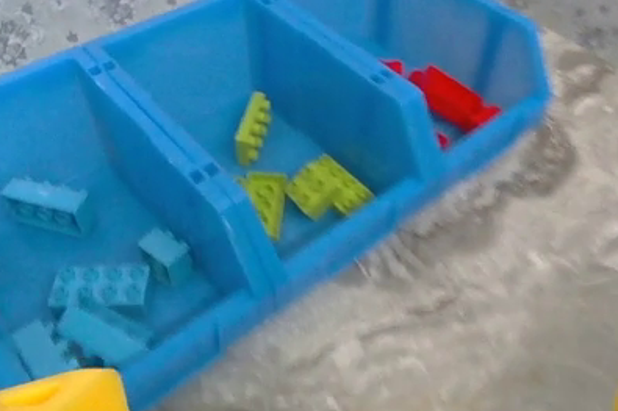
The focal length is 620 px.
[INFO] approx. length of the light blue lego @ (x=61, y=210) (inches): 2.6
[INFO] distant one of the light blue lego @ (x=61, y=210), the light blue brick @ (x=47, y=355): light blue lego
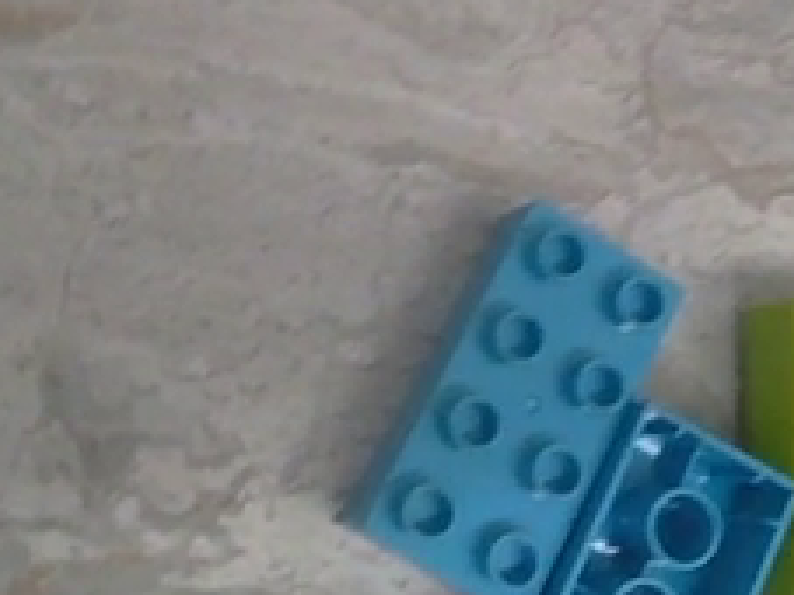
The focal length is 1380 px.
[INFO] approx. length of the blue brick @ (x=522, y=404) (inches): 2.4
